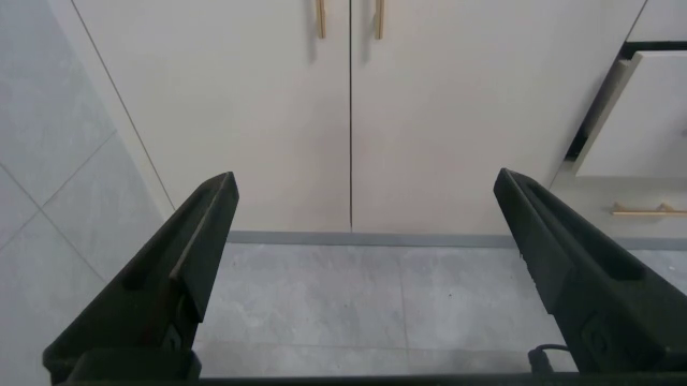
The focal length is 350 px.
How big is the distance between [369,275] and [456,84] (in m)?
0.546

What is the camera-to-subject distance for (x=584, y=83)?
59.0 cm

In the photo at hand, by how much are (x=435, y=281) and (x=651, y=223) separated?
53.3 cm

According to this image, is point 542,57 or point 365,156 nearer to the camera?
point 542,57

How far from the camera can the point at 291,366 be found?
2.561 feet

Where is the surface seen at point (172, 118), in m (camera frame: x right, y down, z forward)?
(-0.324, -0.149, 0.670)

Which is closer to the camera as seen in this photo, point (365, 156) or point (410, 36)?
point (410, 36)

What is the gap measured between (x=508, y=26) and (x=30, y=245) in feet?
2.610

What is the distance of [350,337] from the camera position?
0.826m

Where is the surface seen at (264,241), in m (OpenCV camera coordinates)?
(-0.227, 0.132, 1.032)

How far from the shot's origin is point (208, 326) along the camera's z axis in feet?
2.787

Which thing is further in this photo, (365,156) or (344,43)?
(365,156)

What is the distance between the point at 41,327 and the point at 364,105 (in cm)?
63.9

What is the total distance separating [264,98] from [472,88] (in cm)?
36.7

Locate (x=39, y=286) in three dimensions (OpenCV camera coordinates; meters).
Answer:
(-0.470, 0.141, 0.541)

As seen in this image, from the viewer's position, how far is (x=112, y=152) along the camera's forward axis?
0.684 m

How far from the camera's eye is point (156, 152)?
0.728 m

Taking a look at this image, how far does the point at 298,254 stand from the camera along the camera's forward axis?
1014 mm

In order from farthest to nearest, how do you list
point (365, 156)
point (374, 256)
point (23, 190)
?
point (374, 256) → point (365, 156) → point (23, 190)

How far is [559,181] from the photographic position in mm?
746

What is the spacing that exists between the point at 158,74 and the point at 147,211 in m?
0.341

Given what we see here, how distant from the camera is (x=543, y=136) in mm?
668

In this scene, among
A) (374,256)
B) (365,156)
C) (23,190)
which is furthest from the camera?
(374,256)
